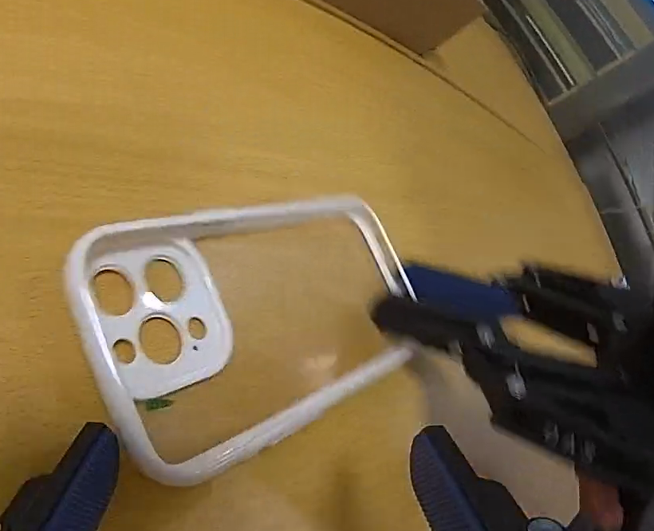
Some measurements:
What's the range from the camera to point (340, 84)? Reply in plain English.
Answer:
The camera is separated from point (340, 84) by 28.3 centimetres.
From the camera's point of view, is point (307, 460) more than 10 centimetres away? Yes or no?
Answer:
Yes
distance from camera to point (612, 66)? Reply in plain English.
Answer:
Point (612, 66) has a depth from the camera of 79.7 centimetres.
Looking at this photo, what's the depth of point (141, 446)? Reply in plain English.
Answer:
Relative to the camera, point (141, 446) sits at a depth of 11.3 centimetres.
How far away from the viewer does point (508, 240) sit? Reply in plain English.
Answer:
Point (508, 240) appears at a camera distance of 37.0 centimetres.
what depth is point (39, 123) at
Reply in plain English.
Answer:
Point (39, 123) appears at a camera distance of 13.4 centimetres.
